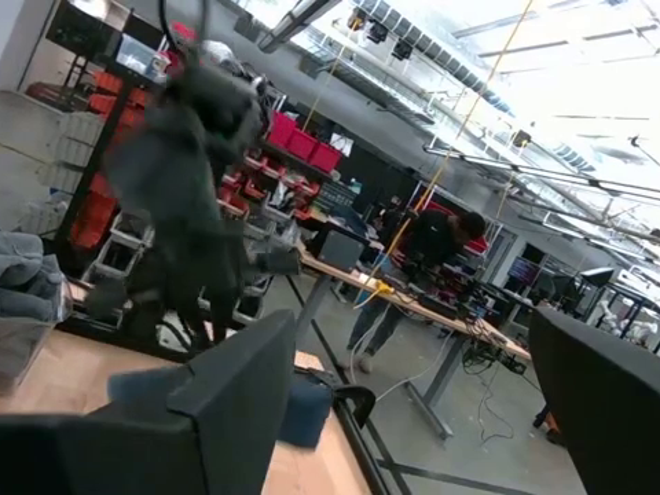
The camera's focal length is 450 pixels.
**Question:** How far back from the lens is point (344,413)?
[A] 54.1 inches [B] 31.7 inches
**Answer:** B

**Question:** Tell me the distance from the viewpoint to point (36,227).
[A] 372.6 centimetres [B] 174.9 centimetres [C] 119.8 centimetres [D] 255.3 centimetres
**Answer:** D

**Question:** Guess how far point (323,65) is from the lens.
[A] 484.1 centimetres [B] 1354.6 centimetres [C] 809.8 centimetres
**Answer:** A

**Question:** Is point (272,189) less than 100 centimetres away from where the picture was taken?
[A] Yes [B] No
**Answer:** B

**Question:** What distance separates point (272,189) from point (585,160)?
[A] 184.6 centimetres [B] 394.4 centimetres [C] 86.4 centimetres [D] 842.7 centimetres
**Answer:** B

